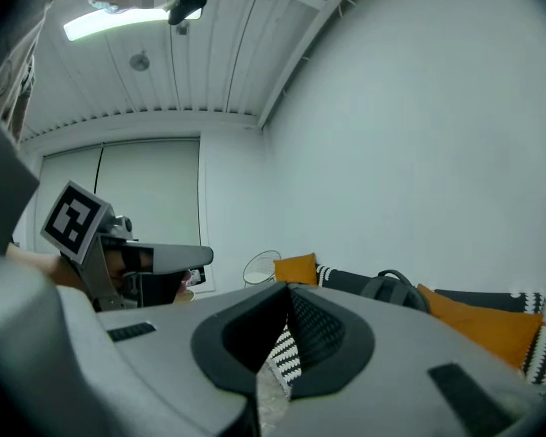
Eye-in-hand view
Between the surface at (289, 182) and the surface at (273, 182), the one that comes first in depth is the surface at (289, 182).
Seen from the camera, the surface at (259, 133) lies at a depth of 2.30 metres.
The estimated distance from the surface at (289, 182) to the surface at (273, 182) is 0.44 metres.
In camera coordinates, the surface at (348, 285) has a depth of 0.92 metres.
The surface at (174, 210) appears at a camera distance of 1.98 metres.
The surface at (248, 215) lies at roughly 2.11 metres from the camera.
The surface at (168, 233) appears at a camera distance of 1.93 metres.
